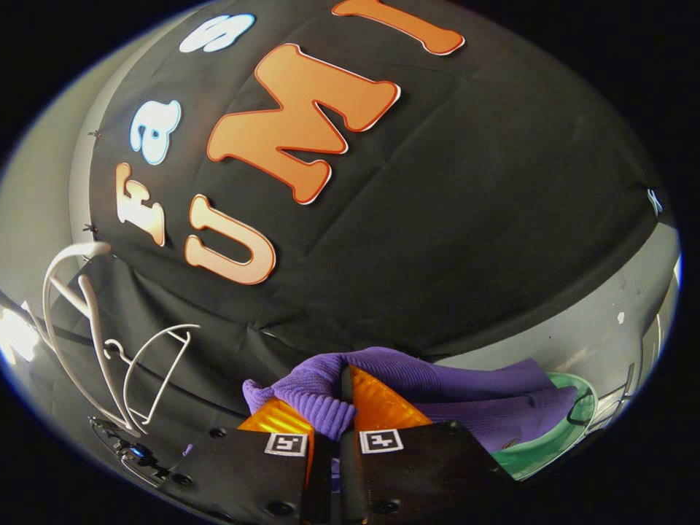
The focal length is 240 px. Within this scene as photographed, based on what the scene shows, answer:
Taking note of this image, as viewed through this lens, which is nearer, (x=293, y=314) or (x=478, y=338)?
(x=293, y=314)

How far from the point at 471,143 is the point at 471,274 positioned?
47.0cm

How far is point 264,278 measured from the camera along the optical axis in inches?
29.64

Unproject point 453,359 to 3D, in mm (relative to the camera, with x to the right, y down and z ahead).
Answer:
(751, 764, 1424)

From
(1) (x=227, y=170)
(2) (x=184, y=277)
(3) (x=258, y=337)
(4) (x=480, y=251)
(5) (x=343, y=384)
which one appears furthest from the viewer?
(3) (x=258, y=337)

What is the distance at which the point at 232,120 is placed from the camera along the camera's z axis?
0.416 metres

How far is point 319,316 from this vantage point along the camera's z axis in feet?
3.027

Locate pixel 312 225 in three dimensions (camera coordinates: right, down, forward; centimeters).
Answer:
(-9.9, -11.3, 61.6)

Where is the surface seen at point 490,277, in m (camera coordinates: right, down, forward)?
(0.492, 0.055, 0.713)

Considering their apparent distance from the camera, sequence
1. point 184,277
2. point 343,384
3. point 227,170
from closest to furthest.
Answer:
point 343,384 → point 227,170 → point 184,277

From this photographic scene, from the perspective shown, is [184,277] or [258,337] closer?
[184,277]

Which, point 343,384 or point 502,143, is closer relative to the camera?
point 343,384

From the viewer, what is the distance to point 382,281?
0.750m

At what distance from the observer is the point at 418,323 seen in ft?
3.125

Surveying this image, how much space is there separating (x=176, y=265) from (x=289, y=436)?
952 millimetres

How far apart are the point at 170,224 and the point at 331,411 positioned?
828 mm

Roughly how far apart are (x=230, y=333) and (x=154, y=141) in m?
0.973

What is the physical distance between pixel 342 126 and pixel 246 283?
0.649m

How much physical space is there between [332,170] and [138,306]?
106.3cm

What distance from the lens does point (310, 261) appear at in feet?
2.304

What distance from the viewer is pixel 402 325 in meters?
0.967

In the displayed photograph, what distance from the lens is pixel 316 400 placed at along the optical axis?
0.283 feet

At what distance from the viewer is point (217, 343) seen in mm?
879
